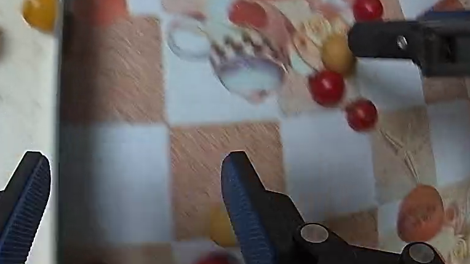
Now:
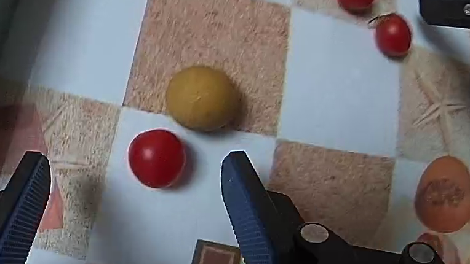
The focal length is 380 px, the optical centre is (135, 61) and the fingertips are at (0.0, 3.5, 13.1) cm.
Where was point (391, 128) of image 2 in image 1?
[370, 184]
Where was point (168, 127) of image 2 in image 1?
[212, 249]
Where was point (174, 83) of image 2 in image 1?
[207, 214]
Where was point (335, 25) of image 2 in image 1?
[315, 121]
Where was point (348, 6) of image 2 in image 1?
[323, 103]
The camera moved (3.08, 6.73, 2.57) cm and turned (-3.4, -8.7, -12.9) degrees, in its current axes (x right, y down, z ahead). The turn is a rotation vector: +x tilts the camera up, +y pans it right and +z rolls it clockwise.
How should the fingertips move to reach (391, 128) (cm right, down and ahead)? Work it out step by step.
In image 1: (370, 184)
Lens distortion: too large to triangulate
Depth by eye ≈ 14.9 cm
Right of the camera ≈ 12.2 cm
Down from the camera ≈ 3.2 cm
Offset = (right, down, depth) − fingertips = (12.2, 3.2, 14.9) − (0.0, 3.5, 13.1) = (12.2, -0.3, 1.8) cm
Would closing now pinch that exact spot? no
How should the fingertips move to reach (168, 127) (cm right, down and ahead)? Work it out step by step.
In image 1: (212, 249)
Lens distortion: too large to triangulate
Depth by eye ≈ 14.9 cm
Right of the camera = (x − centre x) × depth ÷ focal length = (168 − 135) × 14.9 ÷ 380 = 1.3 cm
Down from the camera = (y − centre y) × depth ÷ focal length = (127 − 61) × 14.9 ÷ 380 = 2.6 cm
Offset = (right, down, depth) − fingertips = (1.3, 2.6, 14.9) − (0.0, 3.5, 13.1) = (1.3, -0.9, 1.8) cm
Would closing now pinch that exact spot? no
